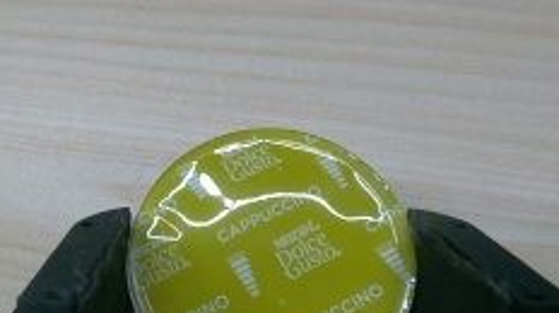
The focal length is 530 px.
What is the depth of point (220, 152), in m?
0.088
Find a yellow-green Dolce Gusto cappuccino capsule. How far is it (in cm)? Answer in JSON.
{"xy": [273, 261], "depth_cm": 8.2}
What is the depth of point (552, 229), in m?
0.132
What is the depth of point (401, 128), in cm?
14.7
